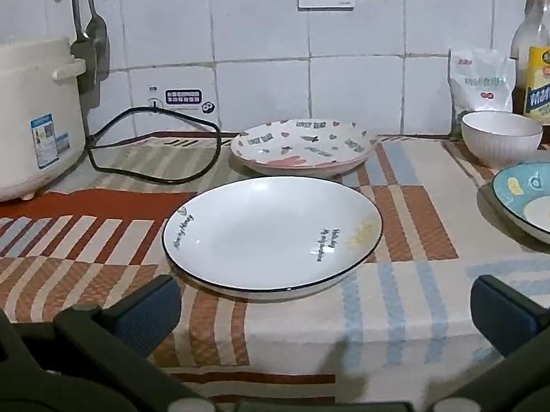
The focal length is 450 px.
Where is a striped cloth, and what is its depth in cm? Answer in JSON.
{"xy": [395, 331], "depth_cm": 33.2}
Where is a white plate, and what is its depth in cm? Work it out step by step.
Pixel: (277, 238)
Edge pixels: (162, 238), (379, 238)
Size in pixels = 379 - 162 = 217 px
Actual size ~ 19.7 cm
Depth = focal length * actual size / size in pixels = 450 * 19.7 / 217 = 40.9 cm
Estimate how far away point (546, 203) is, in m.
0.482
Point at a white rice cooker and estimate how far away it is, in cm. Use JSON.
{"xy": [0, 109], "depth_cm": 45.6}
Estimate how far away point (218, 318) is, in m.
0.338
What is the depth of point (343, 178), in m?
0.581
